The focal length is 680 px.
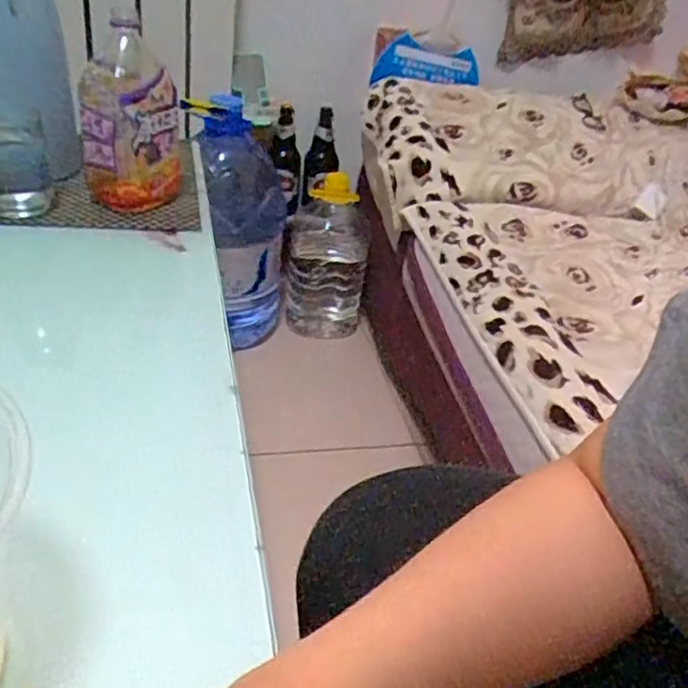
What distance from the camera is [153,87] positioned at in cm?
68.0

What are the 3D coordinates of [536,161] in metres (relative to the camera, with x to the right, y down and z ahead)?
(0.333, -0.317, 1.170)

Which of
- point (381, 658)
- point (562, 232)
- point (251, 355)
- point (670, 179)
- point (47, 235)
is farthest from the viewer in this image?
point (251, 355)

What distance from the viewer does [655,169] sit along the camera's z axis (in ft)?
4.083

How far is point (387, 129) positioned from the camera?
118.2 cm

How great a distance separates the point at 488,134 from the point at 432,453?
1.879 ft

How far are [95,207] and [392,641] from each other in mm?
635

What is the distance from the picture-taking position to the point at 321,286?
1.366m

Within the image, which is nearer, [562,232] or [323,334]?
[562,232]

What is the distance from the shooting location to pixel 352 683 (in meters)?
0.236

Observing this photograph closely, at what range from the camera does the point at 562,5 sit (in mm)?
1365

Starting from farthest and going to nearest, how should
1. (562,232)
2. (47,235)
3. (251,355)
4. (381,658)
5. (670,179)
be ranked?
(251,355)
(670,179)
(562,232)
(47,235)
(381,658)

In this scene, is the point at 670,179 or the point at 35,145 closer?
the point at 35,145

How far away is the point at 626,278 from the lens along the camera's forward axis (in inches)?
38.63

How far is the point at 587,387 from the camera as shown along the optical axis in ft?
2.380

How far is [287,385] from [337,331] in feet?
0.542

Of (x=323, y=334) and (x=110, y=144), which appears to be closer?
(x=110, y=144)

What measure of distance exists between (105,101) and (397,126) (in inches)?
23.63

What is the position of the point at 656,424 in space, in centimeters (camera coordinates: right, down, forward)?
(13.7, 3.6, 29.7)

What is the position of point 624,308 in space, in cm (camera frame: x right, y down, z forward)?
(38.1, -4.8, 91.7)

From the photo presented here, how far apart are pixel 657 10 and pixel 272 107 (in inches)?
32.92

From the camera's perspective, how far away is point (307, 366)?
1.481 meters

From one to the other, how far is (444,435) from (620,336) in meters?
0.457
